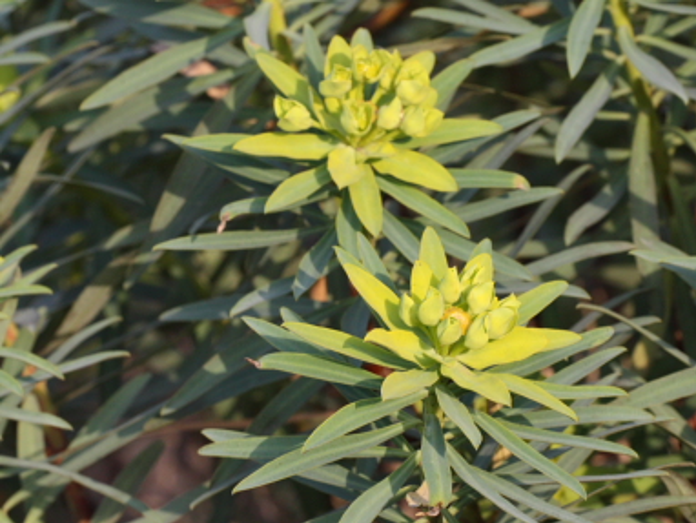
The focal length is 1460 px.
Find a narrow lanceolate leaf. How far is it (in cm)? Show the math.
Position in the image: (316, 456)
Endpoints: (234, 489), (403, 427)
Size in pixels = √((403 − 234)² + (489 − 427)²) = 180 px
Real size ≈ 4.9 cm
Distance from the camera = focal length × real size ÷ size in pixels = 1460 × 4.9 ÷ 180 = 39.7 cm
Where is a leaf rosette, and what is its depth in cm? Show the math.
Position in the image: (452, 330)
Endpoints: (288, 323), (576, 341)
Size in pixels = √((576 − 288)² + (341 − 323)²) = 289 px
Real size ≈ 7.7 cm
Distance from the camera = focal length × real size ÷ size in pixels = 1460 × 7.7 ÷ 289 = 38.9 cm
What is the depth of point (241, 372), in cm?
50.3
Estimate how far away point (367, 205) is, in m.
0.44
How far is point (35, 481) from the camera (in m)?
0.52
